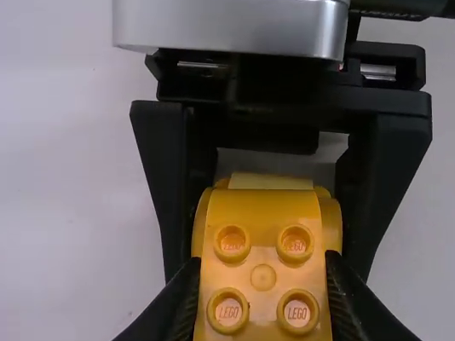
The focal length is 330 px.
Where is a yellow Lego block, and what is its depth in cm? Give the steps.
Position in the image: (258, 242)
Opposite edges: (202, 264), (324, 264)
Apparent span = 324 - 202 = 122 px
True span ≈ 3.2 cm
Depth = focal length × true span / apparent span = 330 × 3.2 / 122 = 8.7 cm
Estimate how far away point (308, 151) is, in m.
0.167
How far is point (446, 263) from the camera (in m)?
0.148
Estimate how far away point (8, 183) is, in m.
0.173
